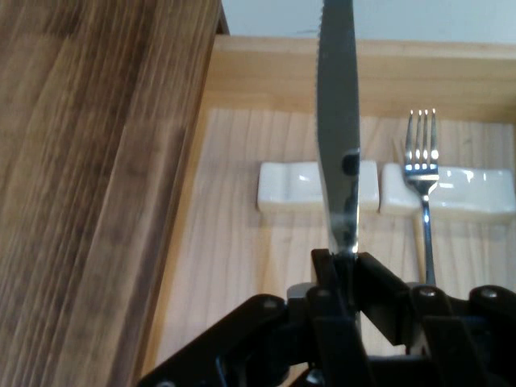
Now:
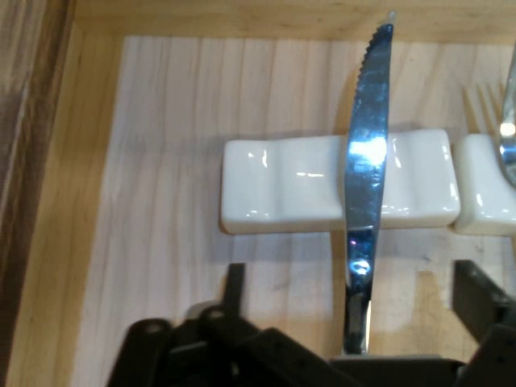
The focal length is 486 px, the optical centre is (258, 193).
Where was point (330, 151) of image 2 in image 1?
[316, 169]
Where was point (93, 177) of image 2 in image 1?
[189, 181]
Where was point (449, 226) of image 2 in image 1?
[376, 211]
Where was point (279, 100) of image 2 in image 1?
[291, 144]
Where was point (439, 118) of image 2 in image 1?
[376, 156]
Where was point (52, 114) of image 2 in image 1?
[193, 139]
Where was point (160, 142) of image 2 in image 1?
[225, 164]
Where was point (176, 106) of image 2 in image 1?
[235, 145]
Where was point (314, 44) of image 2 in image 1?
[312, 115]
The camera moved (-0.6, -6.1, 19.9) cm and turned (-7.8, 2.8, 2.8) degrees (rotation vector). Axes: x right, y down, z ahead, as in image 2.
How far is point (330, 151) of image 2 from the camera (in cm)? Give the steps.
Same point in image 1: (316, 169)
Lens distortion: small
Without the rotation = (316, 169) rotated by (7.8, -2.8, -2.8) degrees = (290, 100)
Disparity in y = 100 - 151 = -51 px
Pixels from centre = 100 - 193 = -93 px
Depth = (focal length * move down - pixels from centre * move ahead) / disparity = (486 * (-6.1) - (-93) * 19.9) / (-51) = (-2964.6 - (-1850.7)) / (-51) = -1113.9 / (-51) = 21.8 cm
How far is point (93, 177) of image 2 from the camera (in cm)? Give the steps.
Same point in image 1: (189, 181)
Lens distortion: small
Without the rotation = (189, 181) rotated by (7.8, -2.8, -2.8) degrees = (161, 118)
Disparity in x = 161 - 93 = 68 px
Pixels from centre = 161 - 258 = -97 px
Depth = (focal length * move right - pixels from centre * move ahead) / disparity = (486 * (-0.6) - (-97) * 19.9) / 68 = (-291.6 - (-1930.3)) / 68 = 1638.7 / 68 = 24.1 cm
